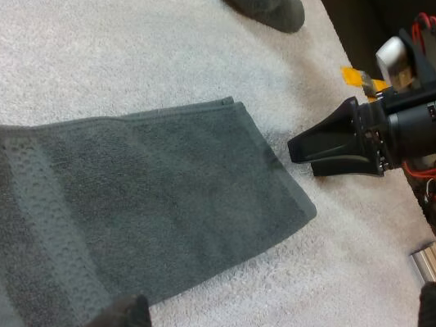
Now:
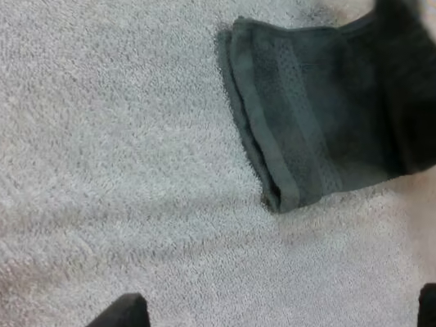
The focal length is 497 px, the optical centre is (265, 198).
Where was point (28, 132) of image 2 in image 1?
out of view
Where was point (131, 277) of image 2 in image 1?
out of view
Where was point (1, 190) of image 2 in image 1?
out of view
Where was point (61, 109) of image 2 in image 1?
out of view
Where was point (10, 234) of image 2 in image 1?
out of view
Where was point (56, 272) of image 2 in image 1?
out of view
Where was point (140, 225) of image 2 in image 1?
out of view
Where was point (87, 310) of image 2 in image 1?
out of view
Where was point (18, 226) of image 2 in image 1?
out of view
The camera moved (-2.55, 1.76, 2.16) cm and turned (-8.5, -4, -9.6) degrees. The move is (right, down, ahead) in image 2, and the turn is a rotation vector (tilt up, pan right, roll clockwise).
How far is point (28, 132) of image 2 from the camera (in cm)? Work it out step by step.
In image 1: out of view, so can't triangulate
Depth by eye ~ 26.0 cm
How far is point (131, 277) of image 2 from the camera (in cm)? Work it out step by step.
In image 1: out of view, so can't triangulate
Depth by eye ~ 28.1 cm
